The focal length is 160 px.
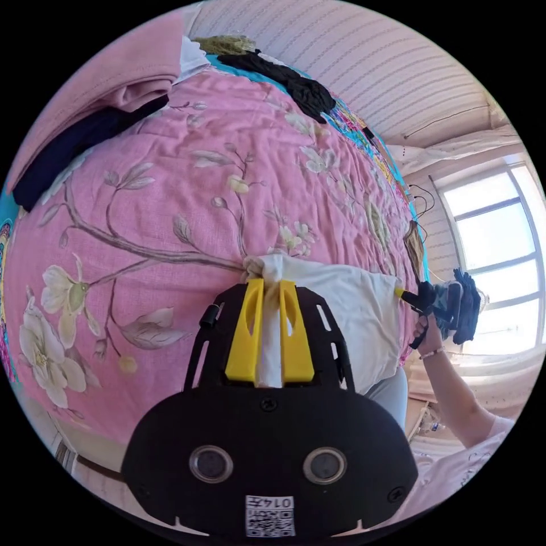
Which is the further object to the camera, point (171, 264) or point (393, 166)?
point (393, 166)

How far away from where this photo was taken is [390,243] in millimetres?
507

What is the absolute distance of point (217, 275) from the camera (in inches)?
6.93

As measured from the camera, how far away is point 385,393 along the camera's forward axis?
45.9cm

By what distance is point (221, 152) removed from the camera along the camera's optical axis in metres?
0.20

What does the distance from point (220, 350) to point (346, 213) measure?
421mm

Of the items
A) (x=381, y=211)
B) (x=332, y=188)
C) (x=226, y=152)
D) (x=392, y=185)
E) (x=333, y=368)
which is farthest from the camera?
(x=392, y=185)

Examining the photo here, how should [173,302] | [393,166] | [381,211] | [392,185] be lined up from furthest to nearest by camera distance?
[393,166] → [392,185] → [381,211] → [173,302]

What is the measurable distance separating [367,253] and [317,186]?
8.72 inches

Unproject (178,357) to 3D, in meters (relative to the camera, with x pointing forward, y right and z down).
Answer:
(0.143, -0.104, 0.085)

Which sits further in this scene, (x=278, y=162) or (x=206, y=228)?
(x=278, y=162)

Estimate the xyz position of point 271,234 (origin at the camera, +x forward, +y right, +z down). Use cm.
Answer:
(22.3, -0.5, -6.4)

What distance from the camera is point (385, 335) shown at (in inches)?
14.71

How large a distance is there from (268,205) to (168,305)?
0.625 feet

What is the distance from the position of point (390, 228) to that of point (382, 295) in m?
0.34

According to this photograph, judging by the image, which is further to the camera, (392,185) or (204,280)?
(392,185)

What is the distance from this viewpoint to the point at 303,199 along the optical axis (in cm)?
28.1

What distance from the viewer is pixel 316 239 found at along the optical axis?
27.9cm

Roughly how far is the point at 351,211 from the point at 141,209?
45.3 centimetres

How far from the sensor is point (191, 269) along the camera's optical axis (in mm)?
160

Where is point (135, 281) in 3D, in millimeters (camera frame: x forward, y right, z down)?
(127, -142, 3)

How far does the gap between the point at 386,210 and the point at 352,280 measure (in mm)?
496

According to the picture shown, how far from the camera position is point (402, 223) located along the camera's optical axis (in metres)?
0.68
